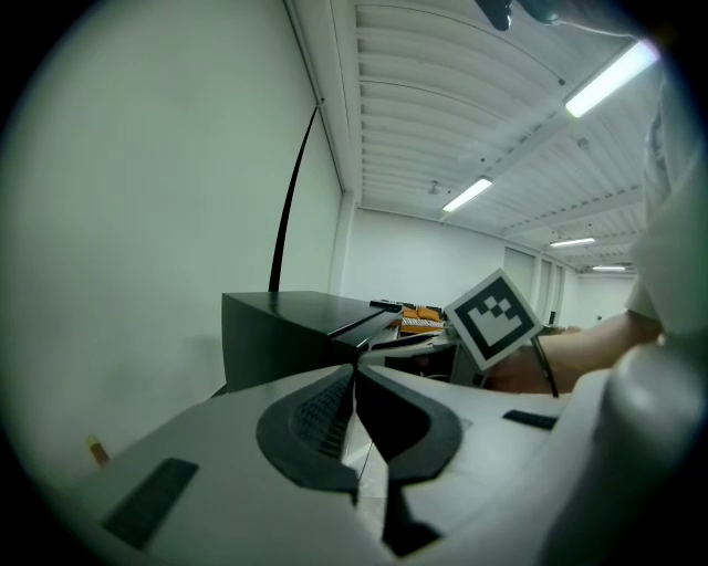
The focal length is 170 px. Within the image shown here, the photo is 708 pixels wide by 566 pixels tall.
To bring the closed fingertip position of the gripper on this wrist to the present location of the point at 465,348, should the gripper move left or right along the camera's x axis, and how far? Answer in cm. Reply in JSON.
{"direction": "right", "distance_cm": 9.3}

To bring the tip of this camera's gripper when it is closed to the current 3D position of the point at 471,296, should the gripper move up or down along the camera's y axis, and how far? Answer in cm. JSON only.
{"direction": "up", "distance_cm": 4.2}

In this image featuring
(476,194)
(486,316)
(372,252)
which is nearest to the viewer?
(486,316)

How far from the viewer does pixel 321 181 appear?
64.21 inches

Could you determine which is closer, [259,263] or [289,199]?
[259,263]

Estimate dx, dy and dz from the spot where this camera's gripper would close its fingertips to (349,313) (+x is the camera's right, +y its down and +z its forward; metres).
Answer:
(-0.017, 0.017, 0.282)

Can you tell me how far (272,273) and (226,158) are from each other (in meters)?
0.74

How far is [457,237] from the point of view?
12.323ft

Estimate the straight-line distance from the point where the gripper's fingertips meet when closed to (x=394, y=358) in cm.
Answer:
7.5

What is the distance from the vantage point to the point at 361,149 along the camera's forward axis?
203.6 centimetres

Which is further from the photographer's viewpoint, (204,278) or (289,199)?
(289,199)

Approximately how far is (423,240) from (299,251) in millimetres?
3332

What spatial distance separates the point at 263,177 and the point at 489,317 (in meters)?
1.07

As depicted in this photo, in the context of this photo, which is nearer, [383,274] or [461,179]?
[461,179]

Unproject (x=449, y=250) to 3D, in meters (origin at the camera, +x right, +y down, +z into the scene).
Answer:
(2.410, -0.829, 3.780)

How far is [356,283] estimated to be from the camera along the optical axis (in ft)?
12.93

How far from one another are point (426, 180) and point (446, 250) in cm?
190.1

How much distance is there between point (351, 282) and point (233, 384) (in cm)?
359.3

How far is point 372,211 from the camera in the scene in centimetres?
385.6

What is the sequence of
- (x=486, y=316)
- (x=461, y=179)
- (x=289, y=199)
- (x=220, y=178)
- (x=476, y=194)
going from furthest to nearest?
(x=461, y=179), (x=476, y=194), (x=289, y=199), (x=220, y=178), (x=486, y=316)

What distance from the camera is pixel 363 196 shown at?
11.747 ft

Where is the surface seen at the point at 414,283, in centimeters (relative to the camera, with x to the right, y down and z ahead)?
(147.7, -0.2, 387.2)

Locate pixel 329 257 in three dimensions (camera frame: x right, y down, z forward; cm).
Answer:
(-37.8, -42.8, 264.3)

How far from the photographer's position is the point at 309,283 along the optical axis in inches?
71.21

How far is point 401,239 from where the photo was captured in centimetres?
384.4

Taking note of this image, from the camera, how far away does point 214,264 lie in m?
0.57

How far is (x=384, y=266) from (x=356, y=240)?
91.0 centimetres
